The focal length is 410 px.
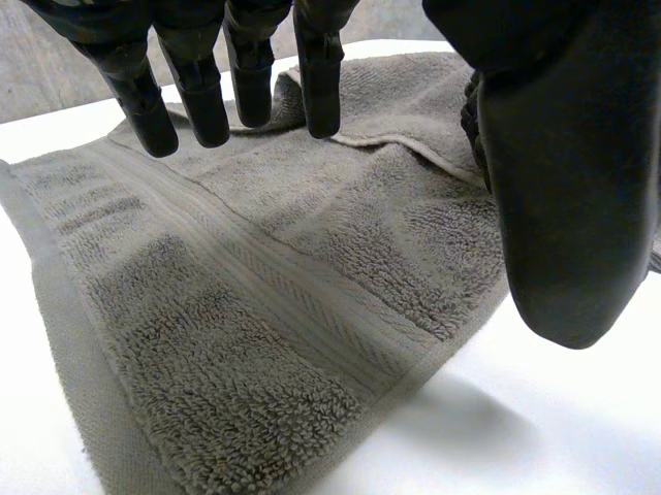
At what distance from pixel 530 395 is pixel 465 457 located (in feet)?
0.10

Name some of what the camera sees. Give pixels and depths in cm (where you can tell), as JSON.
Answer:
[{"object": "towel", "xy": [310, 299]}, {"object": "white table", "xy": [537, 432], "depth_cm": 11.7}]

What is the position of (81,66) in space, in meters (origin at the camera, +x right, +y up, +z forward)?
(-0.372, 0.275, 0.597)

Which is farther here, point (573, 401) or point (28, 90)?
point (28, 90)

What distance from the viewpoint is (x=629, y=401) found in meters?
0.12

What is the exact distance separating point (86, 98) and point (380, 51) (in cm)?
51.3

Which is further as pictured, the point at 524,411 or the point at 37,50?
the point at 37,50

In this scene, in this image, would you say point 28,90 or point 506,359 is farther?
point 28,90

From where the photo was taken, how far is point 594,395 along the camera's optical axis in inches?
4.92

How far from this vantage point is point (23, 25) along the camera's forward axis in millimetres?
541

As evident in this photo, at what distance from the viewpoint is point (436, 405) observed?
12.6 cm

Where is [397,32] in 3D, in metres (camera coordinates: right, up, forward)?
(0.159, 0.529, 0.974)

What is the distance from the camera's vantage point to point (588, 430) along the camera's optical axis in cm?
11.7

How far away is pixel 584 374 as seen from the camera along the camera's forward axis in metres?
0.13

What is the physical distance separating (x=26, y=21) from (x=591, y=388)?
0.73 m

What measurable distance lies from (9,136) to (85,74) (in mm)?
171

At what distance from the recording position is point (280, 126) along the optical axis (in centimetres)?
33.1

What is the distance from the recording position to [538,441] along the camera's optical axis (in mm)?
115
